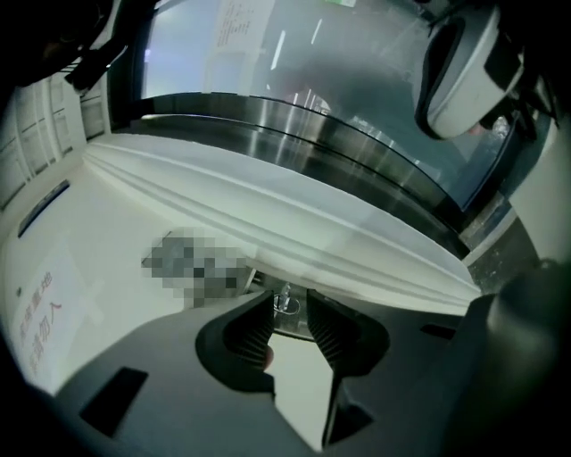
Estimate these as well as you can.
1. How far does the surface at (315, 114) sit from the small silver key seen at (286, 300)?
540 mm
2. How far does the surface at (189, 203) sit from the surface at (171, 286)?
130 mm
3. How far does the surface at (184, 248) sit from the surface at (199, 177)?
138 mm
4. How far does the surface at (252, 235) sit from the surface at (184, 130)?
601 mm
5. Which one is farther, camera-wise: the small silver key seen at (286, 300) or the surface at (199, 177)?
the surface at (199, 177)
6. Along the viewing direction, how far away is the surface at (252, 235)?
189 mm
